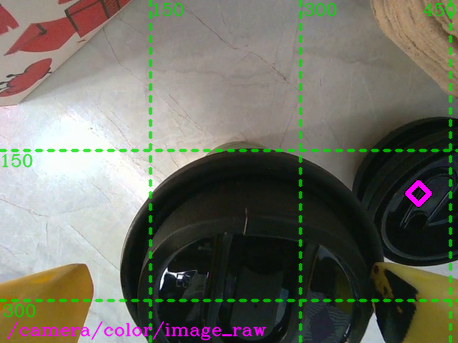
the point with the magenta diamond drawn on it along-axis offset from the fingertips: 8.0 centimetres
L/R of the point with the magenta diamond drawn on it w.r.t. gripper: Right
